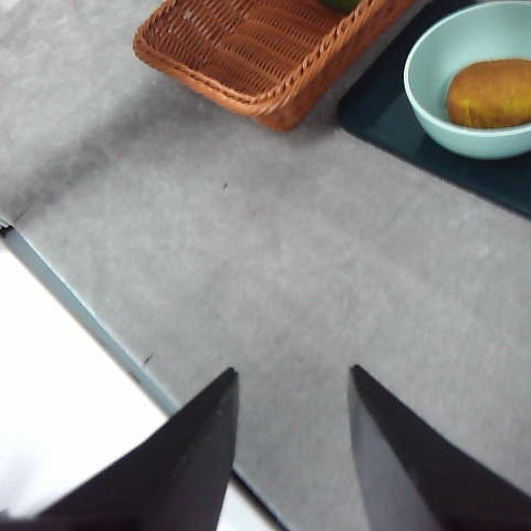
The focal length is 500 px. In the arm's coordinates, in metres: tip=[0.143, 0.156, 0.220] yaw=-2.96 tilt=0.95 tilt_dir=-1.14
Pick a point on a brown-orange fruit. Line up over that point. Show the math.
Brown-orange fruit: pixel (501, 94)
Going straight down, the gripper lands at: (401, 485)
Offset right in the picture ≈ 0.097 m
Offset up in the picture ≈ 0.229 m
Picture right, in the arm's axes = (cos(yaw), sin(yaw)) = (cos(-2.96), sin(-2.96)) = (-0.984, -0.181)
Picture up, in the arm's axes = (-sin(yaw), cos(yaw)) = (0.181, -0.984)
Move = offset right × picture right + offset up × picture up = 0.097 × (-0.984, -0.181) + 0.229 × (0.181, -0.984) = (-0.054, -0.243) m
Goal = tip + move = (0.143, 0.156) + (-0.054, -0.243) = (0.089, -0.087) m
Distance to move = √((-0.054)² + (-0.243)²) = 0.249 m
Lined up to begin with (within 0.02 m)? 0.249 ≥ 0.02, so no
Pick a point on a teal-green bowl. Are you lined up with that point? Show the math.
Teal-green bowl: pixel (481, 33)
Going straight down, the gripper lands at: (401, 485)
Offset right in the picture ≈ 0.096 m
Offset up in the picture ≈ 0.297 m
Picture right, in the arm's axes = (cos(yaw), sin(yaw)) = (cos(-2.96), sin(-2.96)) = (-0.984, -0.181)
Picture up, in the arm's axes = (-sin(yaw), cos(yaw)) = (0.181, -0.984)
Move = offset right × picture right + offset up × picture up = 0.096 × (-0.984, -0.181) + 0.297 × (0.181, -0.984) = (-0.041, -0.310) m
Goal = tip + move = (0.143, 0.156) + (-0.041, -0.310) = (0.102, -0.154) m
Distance to move = √((-0.041)² + (-0.310)²) = 0.313 m
Lined up (within 0.02 m)? 0.313 ≥ 0.02, so no
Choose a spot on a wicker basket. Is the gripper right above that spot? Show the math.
Wicker basket: pixel (248, 45)
Going straight down, the gripper lands at: (401, 485)
Offset right in the picture ≈ -0.102 m
Offset up in the picture ≈ 0.396 m
Picture right, in the arm's axes = (cos(yaw), sin(yaw)) = (cos(-2.96), sin(-2.96)) = (-0.984, -0.181)
Picture up, in the arm's axes = (-sin(yaw), cos(yaw)) = (0.181, -0.984)
Move = offset right × picture right + offset up × picture up = -0.102 × (-0.984, -0.181) + 0.396 × (0.181, -0.984) = (0.172, -0.371) m
Goal = tip + move = (0.143, 0.156) + (0.172, -0.371) = (0.315, -0.215) m
Distance to move = √(0.172² + (-0.371)²) = 0.409 m
Lined up (within 0.02 m)? 0.409 ≥ 0.02, so no
